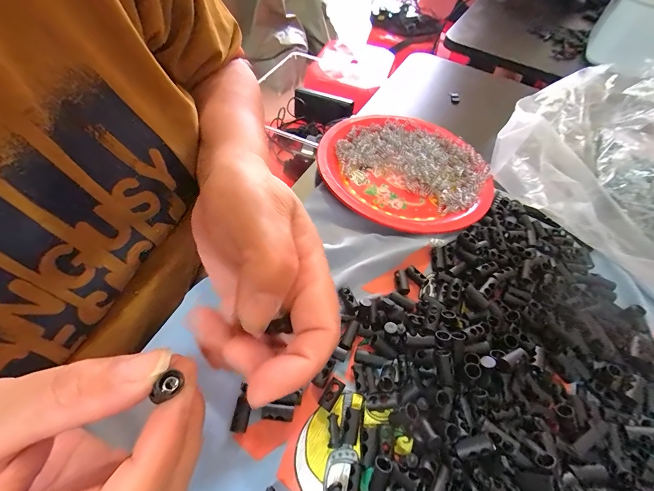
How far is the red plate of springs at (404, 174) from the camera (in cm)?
29.5
